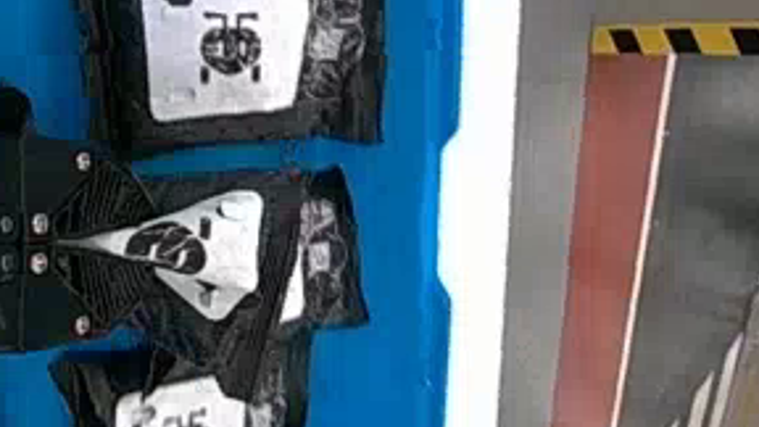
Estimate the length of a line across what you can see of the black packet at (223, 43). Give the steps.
Physical span ≈ 12.8 cm
Edge pixels: (83, 43), (383, 43)
Span in the image = 383 - 83 = 300 px
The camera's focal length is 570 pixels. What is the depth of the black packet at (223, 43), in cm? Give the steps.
Depth = focal length × physical span / span in the image = 570 × 12.8 / 300 = 24.3 cm
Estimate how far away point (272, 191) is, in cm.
21.6
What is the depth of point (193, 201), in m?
0.178
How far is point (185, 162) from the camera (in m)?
0.263
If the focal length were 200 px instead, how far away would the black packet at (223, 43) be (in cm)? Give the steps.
Depth = focal length × physical span / span in the image = 200 × 12.8 / 300 = 8.5 cm
